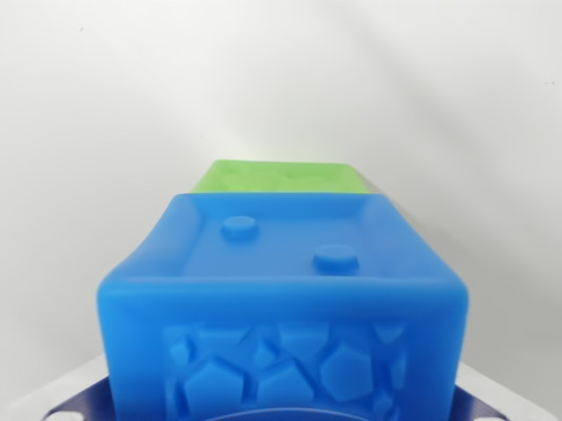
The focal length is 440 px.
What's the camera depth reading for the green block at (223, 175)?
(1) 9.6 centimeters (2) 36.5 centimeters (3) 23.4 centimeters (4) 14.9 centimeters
(4) 14.9 centimeters
